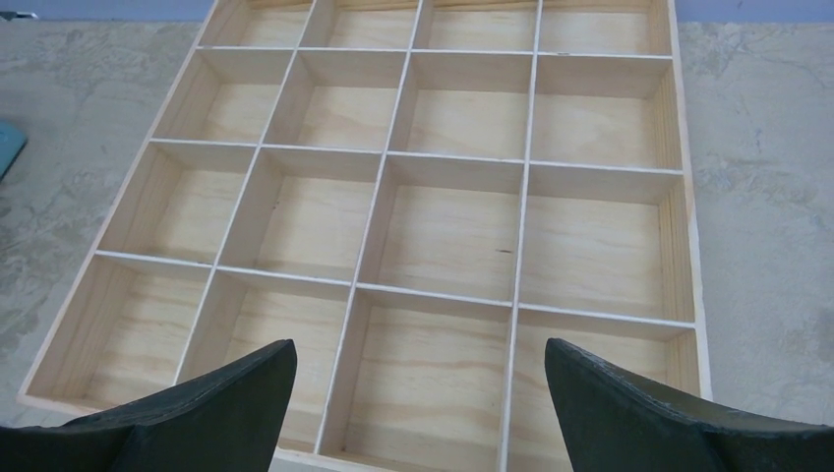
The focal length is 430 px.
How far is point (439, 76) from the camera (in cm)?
39.5
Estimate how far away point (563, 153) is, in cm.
36.9
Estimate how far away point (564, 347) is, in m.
0.13
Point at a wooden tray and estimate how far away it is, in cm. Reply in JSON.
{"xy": [403, 202], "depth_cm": 36.9}
